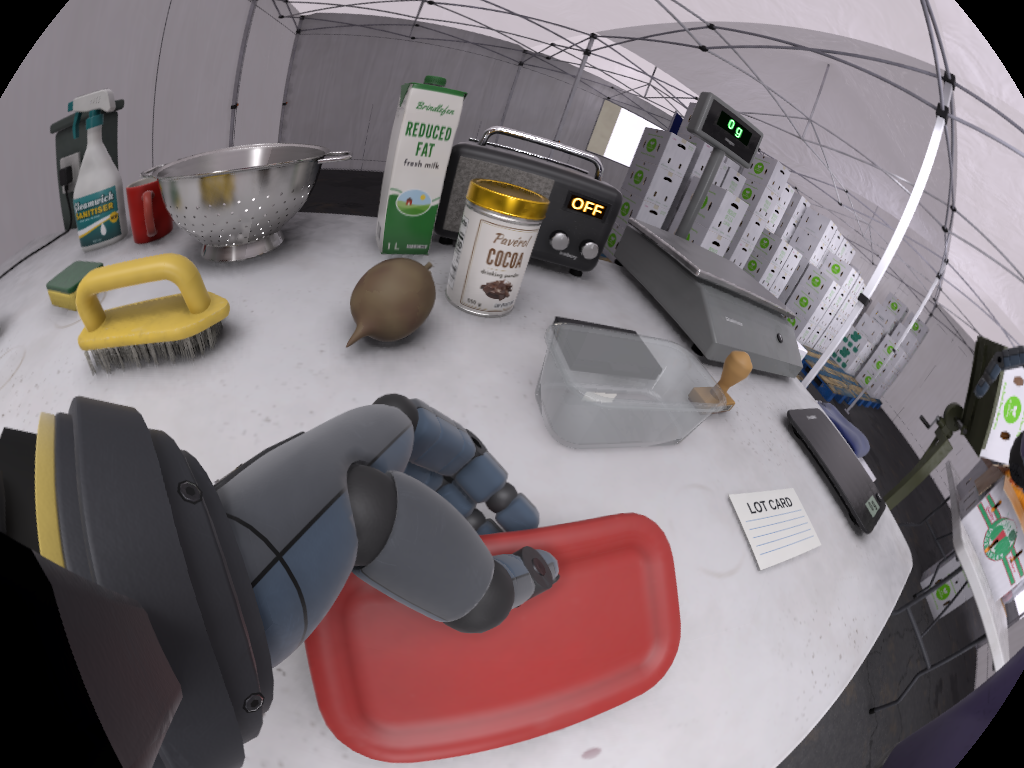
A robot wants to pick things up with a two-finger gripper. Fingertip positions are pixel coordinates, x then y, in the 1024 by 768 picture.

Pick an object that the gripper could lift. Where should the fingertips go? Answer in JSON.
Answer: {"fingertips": [[349, 291], [434, 314]]}

